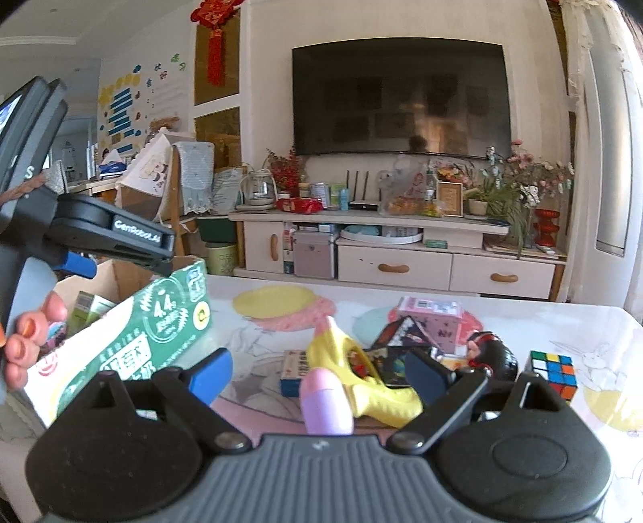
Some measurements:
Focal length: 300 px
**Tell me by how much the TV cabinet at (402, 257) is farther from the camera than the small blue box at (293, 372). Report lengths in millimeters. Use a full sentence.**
The depth offset of the TV cabinet at (402, 257) relative to the small blue box at (293, 372) is 946 mm.

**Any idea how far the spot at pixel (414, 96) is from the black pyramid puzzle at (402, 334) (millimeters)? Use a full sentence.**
A string stretched from the spot at pixel (414, 96) to the black pyramid puzzle at (402, 334) would measure 1354 mm.

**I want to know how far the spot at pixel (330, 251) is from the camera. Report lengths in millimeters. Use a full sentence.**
In camera coordinates, the spot at pixel (330, 251) has a depth of 1292 mm.

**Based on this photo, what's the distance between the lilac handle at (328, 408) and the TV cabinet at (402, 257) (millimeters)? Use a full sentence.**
Going straight from the lilac handle at (328, 408) to the TV cabinet at (402, 257) covers 1079 mm.

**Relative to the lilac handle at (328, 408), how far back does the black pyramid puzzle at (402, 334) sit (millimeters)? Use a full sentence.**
From the viewpoint, the black pyramid puzzle at (402, 334) is farther than the lilac handle at (328, 408) by approximately 33 mm.

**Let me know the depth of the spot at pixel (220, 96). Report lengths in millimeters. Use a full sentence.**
The distance between the lens and the spot at pixel (220, 96) is 1477 mm.

